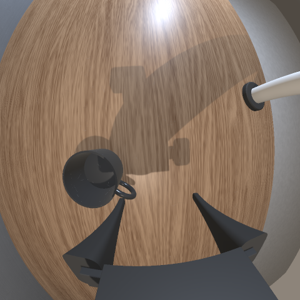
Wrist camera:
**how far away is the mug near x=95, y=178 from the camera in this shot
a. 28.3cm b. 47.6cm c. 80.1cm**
a

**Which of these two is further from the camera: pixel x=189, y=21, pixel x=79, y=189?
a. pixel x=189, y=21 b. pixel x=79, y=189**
a

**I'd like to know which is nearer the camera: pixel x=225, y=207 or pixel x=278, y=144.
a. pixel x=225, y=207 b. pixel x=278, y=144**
a

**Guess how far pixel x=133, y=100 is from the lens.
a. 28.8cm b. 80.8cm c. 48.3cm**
a

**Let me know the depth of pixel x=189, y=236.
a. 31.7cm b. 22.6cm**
a

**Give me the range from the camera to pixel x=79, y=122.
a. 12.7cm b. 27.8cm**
b

